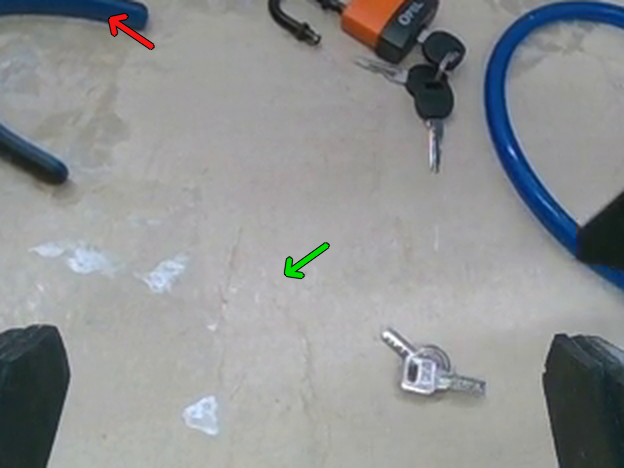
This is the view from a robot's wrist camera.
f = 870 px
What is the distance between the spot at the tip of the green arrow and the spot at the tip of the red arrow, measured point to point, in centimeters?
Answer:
16.9
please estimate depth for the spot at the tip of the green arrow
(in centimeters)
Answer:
42.9
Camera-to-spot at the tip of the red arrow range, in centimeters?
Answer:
46.4
